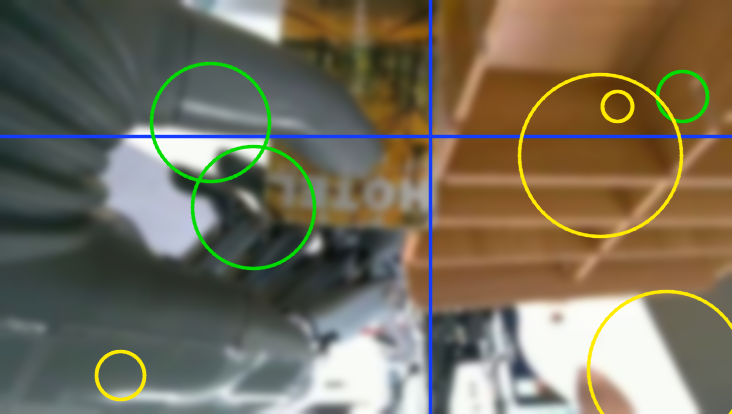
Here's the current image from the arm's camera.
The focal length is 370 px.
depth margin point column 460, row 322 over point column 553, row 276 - 184.5 centimeters
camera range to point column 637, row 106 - 19.6 centimeters
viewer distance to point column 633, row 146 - 18.6 centimeters
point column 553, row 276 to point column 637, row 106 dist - 12.0 centimeters
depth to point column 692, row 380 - 27.5 centimeters
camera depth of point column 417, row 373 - 194.1 centimeters
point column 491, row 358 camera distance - 211.2 centimeters
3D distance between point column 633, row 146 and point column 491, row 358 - 219.4 centimeters
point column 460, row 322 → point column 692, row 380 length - 192.0 centimeters
